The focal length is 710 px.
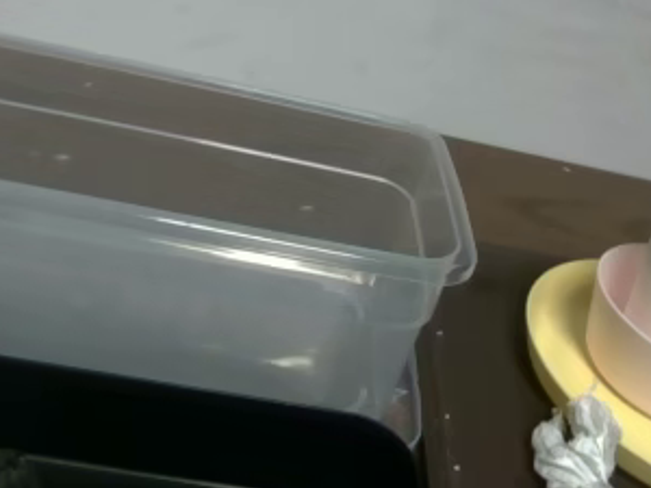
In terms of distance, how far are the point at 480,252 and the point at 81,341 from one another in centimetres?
26.9

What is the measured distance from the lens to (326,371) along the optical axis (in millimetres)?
290

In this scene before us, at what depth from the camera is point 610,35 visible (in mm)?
564

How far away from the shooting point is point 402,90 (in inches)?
23.58

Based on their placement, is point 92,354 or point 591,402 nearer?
point 92,354

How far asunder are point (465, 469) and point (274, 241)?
14.0 centimetres

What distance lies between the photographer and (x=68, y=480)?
267 mm

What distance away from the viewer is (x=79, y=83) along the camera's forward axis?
35.4cm

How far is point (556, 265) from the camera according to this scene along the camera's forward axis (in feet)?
1.543

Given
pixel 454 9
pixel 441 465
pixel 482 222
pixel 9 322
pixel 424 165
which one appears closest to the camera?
pixel 9 322

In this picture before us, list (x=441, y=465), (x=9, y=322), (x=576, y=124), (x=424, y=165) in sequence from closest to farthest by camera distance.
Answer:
(x=9, y=322), (x=441, y=465), (x=424, y=165), (x=576, y=124)

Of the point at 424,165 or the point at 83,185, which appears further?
the point at 83,185

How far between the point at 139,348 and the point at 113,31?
1.268ft

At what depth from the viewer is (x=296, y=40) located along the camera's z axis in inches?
22.89

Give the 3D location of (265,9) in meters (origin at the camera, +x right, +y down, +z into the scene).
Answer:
(-0.048, -0.189, 0.569)

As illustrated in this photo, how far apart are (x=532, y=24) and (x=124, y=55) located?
338 millimetres

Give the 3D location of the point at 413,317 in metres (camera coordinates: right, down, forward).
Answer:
(0.034, 0.028, 0.271)

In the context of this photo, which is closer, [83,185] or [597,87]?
[83,185]

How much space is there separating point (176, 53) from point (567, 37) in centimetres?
32.3

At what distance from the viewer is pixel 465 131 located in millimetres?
615

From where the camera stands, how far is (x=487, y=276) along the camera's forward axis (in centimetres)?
43.8

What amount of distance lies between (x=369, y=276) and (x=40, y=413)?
13.3cm

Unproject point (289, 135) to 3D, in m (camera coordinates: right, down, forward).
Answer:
(-0.018, -0.055, 0.360)
